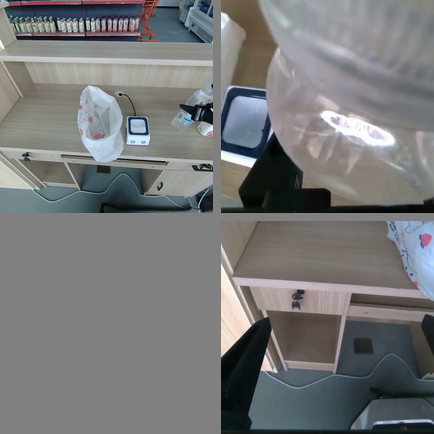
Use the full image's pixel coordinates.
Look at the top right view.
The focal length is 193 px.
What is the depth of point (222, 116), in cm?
27.6
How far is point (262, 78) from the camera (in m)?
0.36
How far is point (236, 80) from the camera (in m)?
0.38
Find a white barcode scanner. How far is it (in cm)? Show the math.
Location: (243, 128)
Endpoints: (234, 163), (256, 88)
Span in pixels = √((256 − 234)² + (163 − 88)²) = 78 px
Physical span ≈ 10.9 cm
Distance from the camera = focal length × physical span ÷ span in pixels = 193 × 10.9 ÷ 78 = 27.0 cm
